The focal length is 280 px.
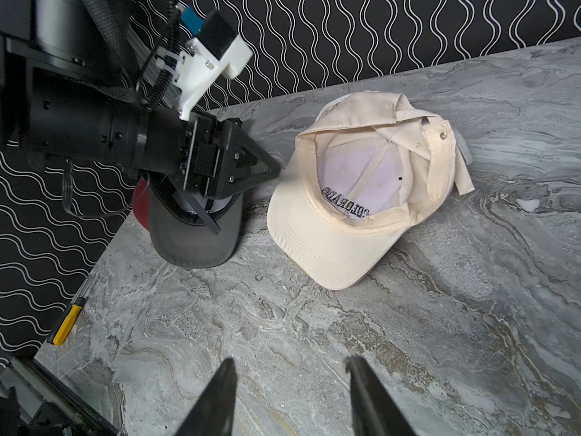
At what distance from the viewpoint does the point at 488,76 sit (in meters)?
0.472

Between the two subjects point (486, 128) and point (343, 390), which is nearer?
point (343, 390)

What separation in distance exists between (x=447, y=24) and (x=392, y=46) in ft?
0.329

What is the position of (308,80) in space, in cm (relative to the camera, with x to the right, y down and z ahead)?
(4.4, -32.0, 68.7)

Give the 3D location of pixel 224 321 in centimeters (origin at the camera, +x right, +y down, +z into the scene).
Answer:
(-10.2, 15.0, 43.3)

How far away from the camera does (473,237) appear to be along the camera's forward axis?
0.343m

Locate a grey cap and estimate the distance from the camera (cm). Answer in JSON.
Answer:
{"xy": [194, 239], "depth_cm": 51.3}

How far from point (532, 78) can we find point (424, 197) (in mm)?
307

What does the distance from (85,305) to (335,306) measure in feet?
1.795

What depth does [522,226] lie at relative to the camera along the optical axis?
32.7 centimetres

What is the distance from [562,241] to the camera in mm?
302

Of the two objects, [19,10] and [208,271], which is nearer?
[19,10]

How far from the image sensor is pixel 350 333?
13.59 inches

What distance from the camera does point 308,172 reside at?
373mm

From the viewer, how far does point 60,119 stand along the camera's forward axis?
0.217 m

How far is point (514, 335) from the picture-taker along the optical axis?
0.278m

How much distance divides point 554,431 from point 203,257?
0.485 meters

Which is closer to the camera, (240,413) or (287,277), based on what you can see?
(240,413)

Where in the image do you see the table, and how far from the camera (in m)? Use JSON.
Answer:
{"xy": [469, 316], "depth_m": 0.303}
